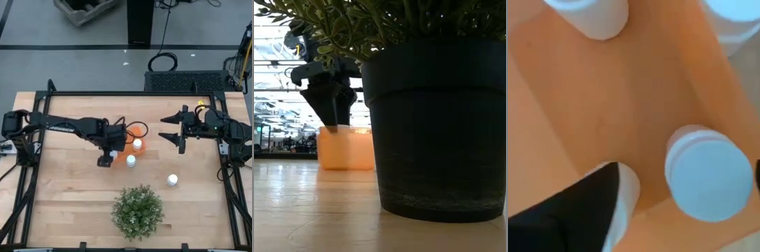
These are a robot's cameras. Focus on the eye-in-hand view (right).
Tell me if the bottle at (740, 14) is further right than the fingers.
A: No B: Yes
B
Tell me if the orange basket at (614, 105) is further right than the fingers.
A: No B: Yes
A
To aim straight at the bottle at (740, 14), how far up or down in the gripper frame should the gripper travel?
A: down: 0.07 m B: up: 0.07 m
B
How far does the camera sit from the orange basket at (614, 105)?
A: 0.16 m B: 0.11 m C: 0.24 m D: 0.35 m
A
